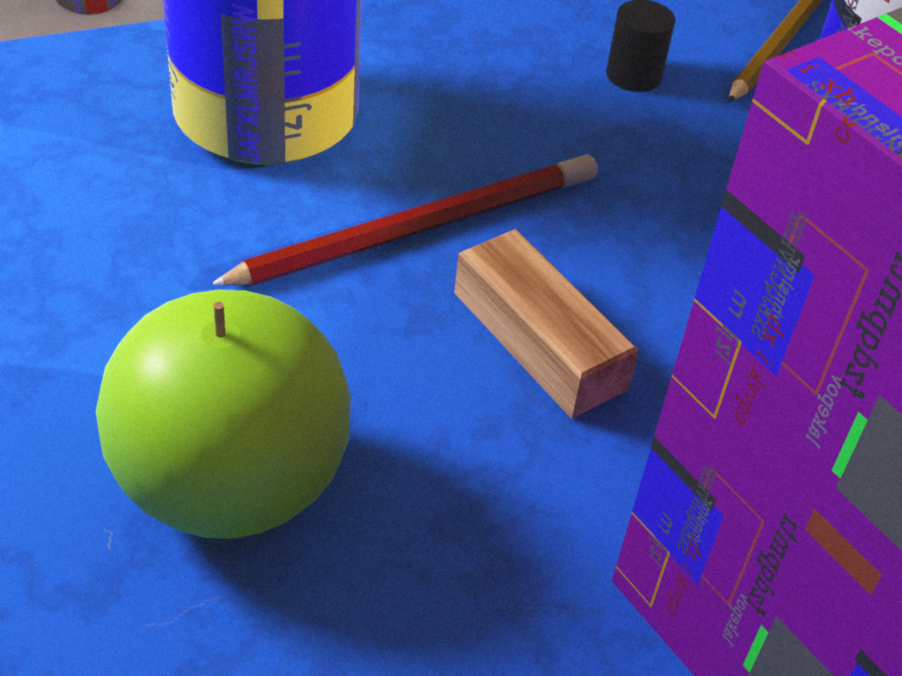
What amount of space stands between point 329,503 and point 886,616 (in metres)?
0.16

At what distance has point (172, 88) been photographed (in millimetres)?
473

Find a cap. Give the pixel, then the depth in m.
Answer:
(639,45), 0.508 m

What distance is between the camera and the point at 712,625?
33.5 cm

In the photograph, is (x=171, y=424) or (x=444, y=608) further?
(x=444, y=608)

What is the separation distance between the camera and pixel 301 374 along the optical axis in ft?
1.12

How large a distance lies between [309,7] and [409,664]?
20.7cm

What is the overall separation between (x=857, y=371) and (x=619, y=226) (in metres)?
0.22

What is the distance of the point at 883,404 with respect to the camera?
0.26 metres

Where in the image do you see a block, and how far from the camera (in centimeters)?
(545, 322), 40.8 centimeters

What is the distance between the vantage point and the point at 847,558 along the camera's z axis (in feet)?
0.92

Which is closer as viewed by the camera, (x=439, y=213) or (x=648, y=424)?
(x=648, y=424)

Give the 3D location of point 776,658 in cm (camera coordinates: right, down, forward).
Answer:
(7.5, 7.4, 31.7)

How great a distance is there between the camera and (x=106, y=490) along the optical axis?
0.38 m

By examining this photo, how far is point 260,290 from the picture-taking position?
43.6 centimetres

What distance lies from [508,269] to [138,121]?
15.6 centimetres

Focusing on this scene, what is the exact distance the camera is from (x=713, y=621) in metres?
0.33

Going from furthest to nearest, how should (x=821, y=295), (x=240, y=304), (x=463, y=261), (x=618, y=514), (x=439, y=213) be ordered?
(x=439, y=213) > (x=463, y=261) > (x=618, y=514) > (x=240, y=304) > (x=821, y=295)

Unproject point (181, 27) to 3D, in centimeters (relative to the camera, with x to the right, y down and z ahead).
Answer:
(-8.7, -10.0, 44.2)
